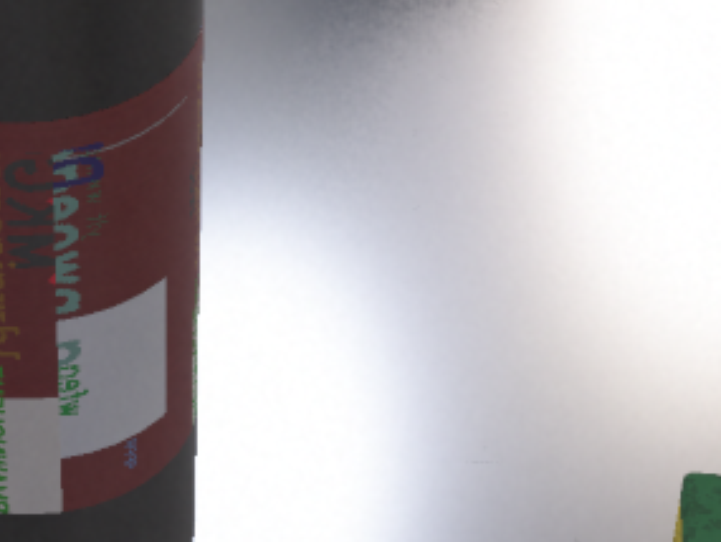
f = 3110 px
which one is more distant the spot at pixel (59, 155) or the spot at pixel (277, 441)
the spot at pixel (277, 441)
What's the distance to the spot at pixel (18, 282) from the camera position?
approximately 64.4cm
Estimate the distance between the camera and the spot at pixel (325, 267).
approximately 81.8cm
Checking: how far is the spot at pixel (234, 89) from my camera right now?
approximately 87.4cm
need distance the spot at pixel (234, 89) to the spot at pixel (325, 267)
approximately 7.9cm
Can you tell how far the spot at pixel (77, 401) is from the camera?
approximately 66.9cm
How far away from the viewer does the spot at pixel (147, 110) sit?
approximately 63.0cm
Q: distance between the spot at pixel (77, 401) and the spot at pixel (147, 110)?
approximately 7.4cm
